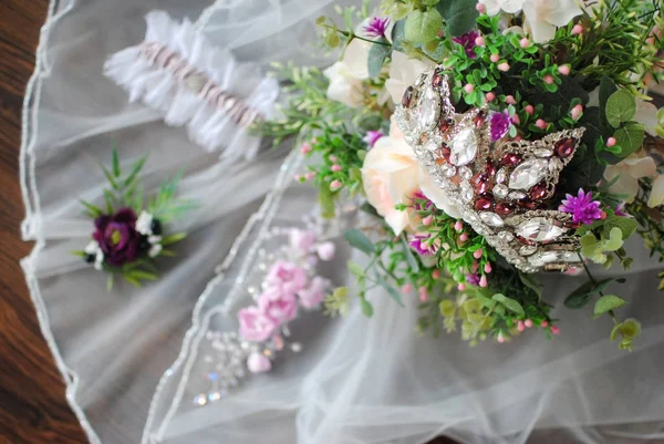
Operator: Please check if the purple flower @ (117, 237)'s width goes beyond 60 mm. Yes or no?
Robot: No
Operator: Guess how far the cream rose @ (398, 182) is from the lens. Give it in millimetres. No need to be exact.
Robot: I'd estimate 597 mm.
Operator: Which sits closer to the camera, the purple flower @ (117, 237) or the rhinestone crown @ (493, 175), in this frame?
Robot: I'd say the rhinestone crown.
